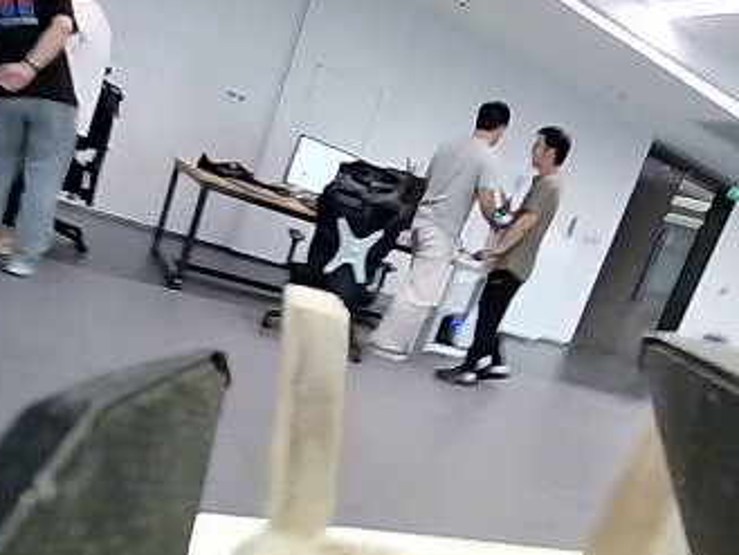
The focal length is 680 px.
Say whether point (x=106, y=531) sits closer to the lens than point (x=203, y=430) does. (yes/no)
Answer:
yes
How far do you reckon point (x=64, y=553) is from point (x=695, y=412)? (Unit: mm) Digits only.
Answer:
69
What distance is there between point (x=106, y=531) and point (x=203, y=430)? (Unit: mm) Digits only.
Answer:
26
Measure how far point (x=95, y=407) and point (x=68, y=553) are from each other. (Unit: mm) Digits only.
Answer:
14
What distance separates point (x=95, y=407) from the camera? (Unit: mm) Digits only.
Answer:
69
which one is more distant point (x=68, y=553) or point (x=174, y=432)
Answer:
point (x=174, y=432)
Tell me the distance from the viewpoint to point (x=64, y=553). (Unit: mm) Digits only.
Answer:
61
